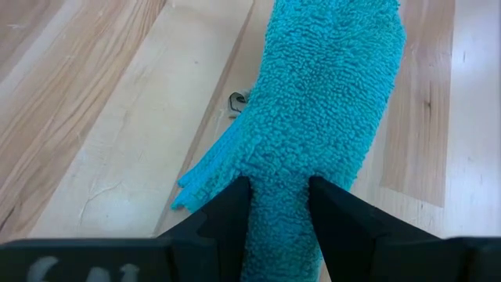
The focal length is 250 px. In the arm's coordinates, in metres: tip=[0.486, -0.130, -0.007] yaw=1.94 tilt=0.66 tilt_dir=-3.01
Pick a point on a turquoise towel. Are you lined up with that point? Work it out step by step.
Turquoise towel: at (300, 134)
Where the gripper would land if lowered vertically: (276, 187)
Error right in the image ~ 0.008 m
Error up in the image ~ 0.021 m
Image right, in the arm's axes = (cos(yaw), sin(yaw)) = (cos(1.94), sin(1.94)) = (-0.361, 0.933)
Image up, in the arm's axes = (-sin(yaw), cos(yaw)) = (-0.933, -0.361)
Move = error right * image right + error up * image up = 0.008 * (-0.361, 0.933) + 0.021 * (-0.933, -0.361) = (-0.022, 0.000) m
Target = tip + move = (0.486, -0.130) + (-0.022, 0.000) = (0.464, -0.130) m
Length of the move = sqrt((-0.022)**2 + 0.000**2) = 0.022 m
Lined up (within 0.02 m)? 0.022 >= 0.02, so no
